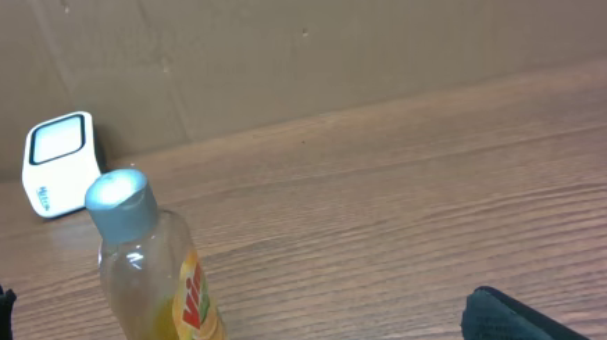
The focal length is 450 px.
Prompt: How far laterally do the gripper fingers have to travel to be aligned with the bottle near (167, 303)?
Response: From here, 4.1 centimeters left.

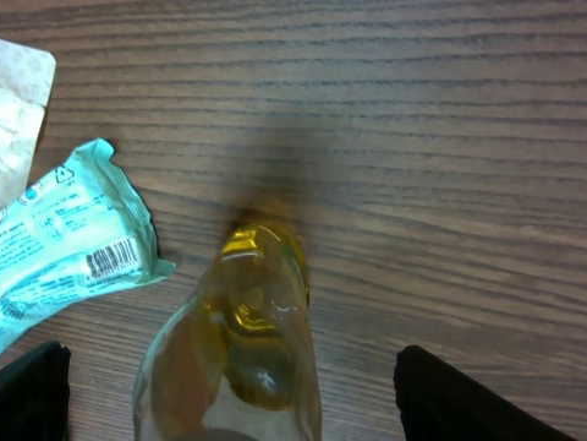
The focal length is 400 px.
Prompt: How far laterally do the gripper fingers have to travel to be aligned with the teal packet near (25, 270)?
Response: From here, 10.7 centimeters left.

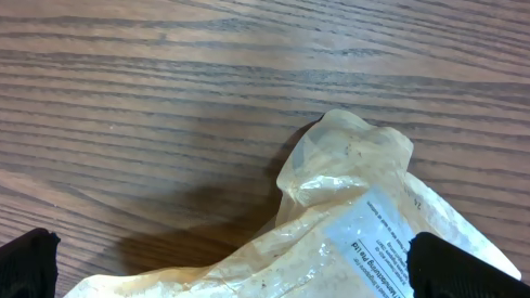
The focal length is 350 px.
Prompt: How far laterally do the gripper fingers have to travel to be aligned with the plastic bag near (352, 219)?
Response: From here, 4.8 centimeters right.

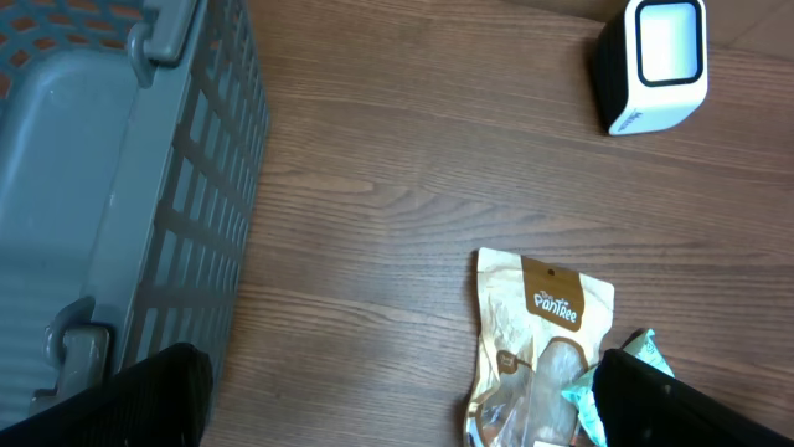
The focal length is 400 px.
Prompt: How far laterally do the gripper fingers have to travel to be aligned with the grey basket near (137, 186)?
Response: From here, 9.2 centimeters left.

